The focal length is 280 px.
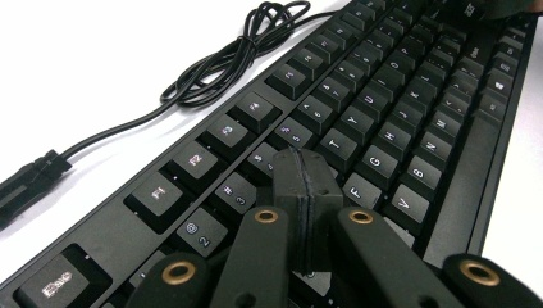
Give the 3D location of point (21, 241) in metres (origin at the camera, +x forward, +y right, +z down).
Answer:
(0.105, -0.095, 0.033)

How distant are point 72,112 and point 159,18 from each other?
92 millimetres

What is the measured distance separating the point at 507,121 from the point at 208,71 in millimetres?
178

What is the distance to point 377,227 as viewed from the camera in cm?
6.4

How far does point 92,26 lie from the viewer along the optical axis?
17.7 centimetres

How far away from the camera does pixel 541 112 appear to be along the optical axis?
0.190 m

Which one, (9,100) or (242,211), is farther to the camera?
(9,100)

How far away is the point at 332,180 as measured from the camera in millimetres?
82

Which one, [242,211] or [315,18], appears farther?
[315,18]

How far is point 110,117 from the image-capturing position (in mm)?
141

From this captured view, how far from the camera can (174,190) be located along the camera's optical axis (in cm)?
10.2

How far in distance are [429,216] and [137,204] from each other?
0.119m

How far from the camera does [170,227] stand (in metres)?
0.098

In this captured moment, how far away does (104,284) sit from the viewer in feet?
0.279

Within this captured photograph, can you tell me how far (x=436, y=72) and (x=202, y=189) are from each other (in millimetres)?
155

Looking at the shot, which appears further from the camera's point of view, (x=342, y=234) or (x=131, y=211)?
(x=131, y=211)

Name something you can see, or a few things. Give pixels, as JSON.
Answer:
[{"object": "cable", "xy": [236, 58]}]

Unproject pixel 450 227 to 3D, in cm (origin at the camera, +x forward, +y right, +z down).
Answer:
(11.4, 7.4, 3.0)
